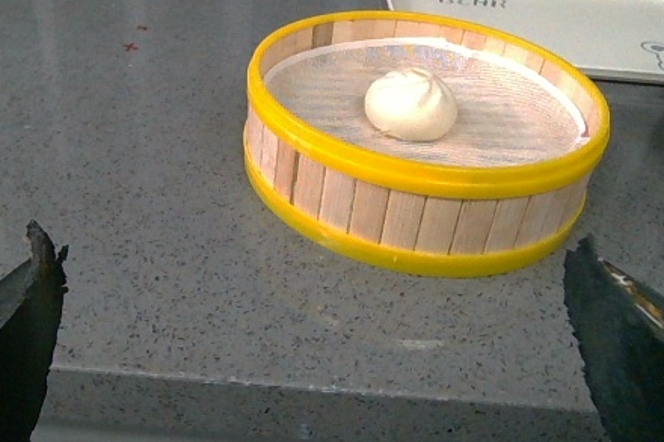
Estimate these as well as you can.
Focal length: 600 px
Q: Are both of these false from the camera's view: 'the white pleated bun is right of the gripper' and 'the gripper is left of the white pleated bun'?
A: no
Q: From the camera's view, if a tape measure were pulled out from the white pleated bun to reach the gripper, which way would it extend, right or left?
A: left
